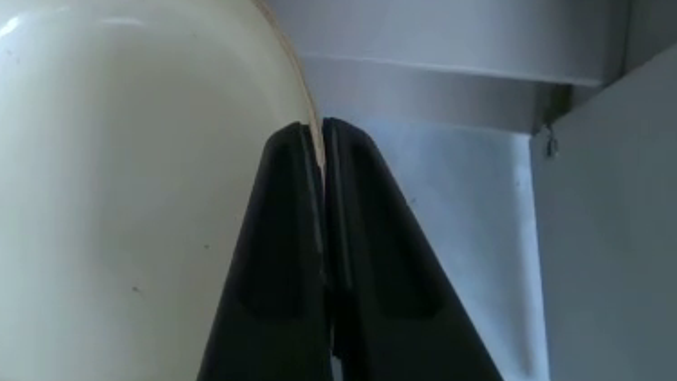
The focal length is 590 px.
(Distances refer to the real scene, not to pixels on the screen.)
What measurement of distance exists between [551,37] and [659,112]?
0.518 feet

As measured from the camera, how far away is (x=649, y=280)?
18.64 inches

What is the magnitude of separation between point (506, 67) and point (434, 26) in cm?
7.9

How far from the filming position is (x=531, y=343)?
941 mm

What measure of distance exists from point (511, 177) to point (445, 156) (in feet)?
0.346

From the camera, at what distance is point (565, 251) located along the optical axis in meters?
0.702

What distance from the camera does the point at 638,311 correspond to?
499 mm

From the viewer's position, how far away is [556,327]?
0.776m

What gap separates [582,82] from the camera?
56.1 centimetres

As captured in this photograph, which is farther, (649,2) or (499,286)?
(499,286)

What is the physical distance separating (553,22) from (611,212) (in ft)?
0.591

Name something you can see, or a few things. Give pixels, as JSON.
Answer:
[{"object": "shallow cream dish", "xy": [40, 192]}]

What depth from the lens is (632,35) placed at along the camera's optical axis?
53.2cm

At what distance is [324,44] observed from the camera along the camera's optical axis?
588 mm

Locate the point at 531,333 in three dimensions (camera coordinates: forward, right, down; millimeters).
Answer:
(941, 289, 214)

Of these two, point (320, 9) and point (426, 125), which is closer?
point (320, 9)

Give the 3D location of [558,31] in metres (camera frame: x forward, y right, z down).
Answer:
(0.563, 0.203, -0.149)
